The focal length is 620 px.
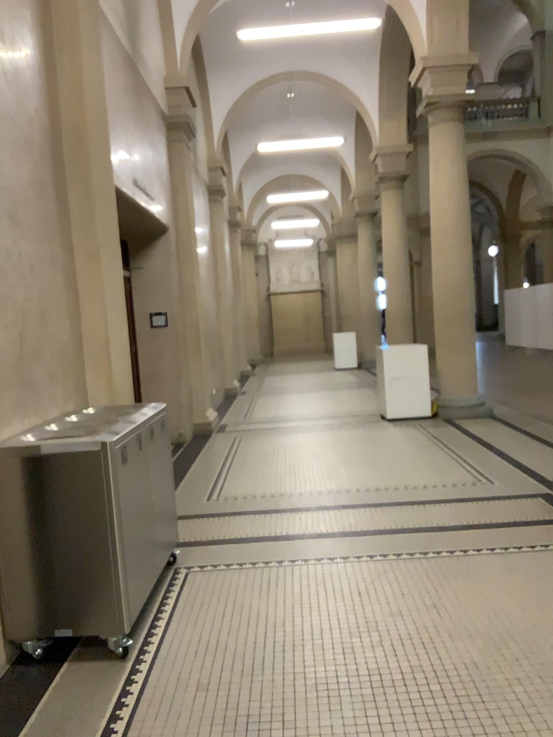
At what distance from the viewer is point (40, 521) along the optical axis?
9.12 feet

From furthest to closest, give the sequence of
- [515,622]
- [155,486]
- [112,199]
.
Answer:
1. [112,199]
2. [155,486]
3. [515,622]

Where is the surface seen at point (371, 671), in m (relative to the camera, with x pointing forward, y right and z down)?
(2.56, 0.39, 1.26)

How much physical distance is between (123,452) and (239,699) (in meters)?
1.21

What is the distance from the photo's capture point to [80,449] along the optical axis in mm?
2711

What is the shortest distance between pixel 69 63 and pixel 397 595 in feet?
12.7

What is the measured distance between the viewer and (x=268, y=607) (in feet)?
10.4

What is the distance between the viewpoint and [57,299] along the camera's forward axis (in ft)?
12.2

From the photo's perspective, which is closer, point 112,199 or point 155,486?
point 155,486

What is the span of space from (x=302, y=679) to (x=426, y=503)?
2.19m

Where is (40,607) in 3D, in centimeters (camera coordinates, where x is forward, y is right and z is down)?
(283, -108, 110)

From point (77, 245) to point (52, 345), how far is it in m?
0.85

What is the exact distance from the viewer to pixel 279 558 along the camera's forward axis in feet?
12.4

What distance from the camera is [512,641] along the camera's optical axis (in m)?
2.69

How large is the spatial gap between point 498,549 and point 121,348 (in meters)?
2.82

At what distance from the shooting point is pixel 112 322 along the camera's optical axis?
4.34 m

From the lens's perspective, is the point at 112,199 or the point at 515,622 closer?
the point at 515,622

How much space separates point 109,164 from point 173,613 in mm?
3122

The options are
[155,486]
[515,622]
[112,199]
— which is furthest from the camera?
[112,199]

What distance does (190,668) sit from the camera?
2.68 meters

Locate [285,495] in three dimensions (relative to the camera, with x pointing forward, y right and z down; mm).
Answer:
(4918, 60, 1025)

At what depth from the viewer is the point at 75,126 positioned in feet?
13.6
